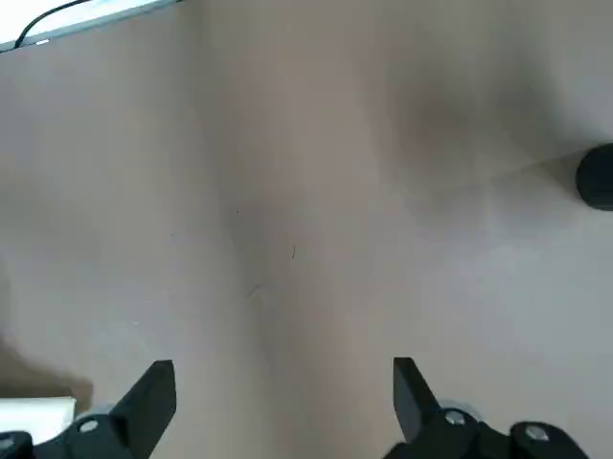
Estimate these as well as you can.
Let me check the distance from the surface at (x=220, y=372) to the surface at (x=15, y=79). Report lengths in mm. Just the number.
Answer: 518
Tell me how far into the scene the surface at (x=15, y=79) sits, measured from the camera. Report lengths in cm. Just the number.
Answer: 52.7
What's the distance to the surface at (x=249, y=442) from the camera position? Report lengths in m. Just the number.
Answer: 0.564
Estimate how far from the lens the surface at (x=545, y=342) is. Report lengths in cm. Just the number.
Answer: 54.3
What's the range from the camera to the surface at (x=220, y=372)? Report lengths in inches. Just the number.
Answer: 21.9
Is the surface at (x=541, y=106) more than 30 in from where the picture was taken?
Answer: No.
